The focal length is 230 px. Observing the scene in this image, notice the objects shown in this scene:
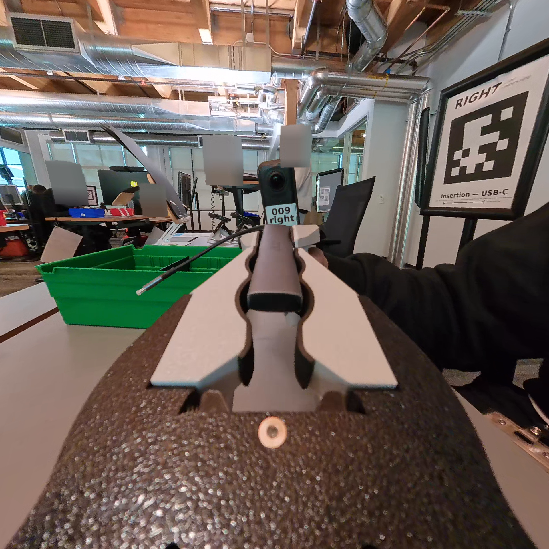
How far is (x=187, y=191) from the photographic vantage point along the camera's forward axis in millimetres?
2239

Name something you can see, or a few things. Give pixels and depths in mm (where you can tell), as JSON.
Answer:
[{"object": "desk", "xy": [45, 372], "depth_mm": 275}, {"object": "thin black usb-c cable", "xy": [202, 253]}, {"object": "hub", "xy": [275, 267], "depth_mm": 111}, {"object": "green bin", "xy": [118, 286], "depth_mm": 341}]

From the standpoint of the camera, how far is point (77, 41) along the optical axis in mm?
2570

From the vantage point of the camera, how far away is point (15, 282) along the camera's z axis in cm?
283.6

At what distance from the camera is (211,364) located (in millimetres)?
68

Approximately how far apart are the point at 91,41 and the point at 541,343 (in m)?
4.420

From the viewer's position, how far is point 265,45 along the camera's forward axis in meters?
3.111

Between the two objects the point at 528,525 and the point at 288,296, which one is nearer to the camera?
the point at 288,296

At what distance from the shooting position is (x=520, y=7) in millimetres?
2109

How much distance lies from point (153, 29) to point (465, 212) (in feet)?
15.300

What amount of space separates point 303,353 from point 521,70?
723mm

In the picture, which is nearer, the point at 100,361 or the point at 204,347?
the point at 204,347

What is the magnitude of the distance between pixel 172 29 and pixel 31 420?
477.1 cm

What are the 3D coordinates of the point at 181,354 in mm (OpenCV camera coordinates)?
(-29, 25, 71)

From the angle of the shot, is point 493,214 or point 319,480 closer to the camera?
point 319,480

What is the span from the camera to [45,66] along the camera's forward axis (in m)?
2.858

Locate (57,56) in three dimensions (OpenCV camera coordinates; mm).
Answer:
(-2517, -2530, 2673)

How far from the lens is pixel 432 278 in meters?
0.339
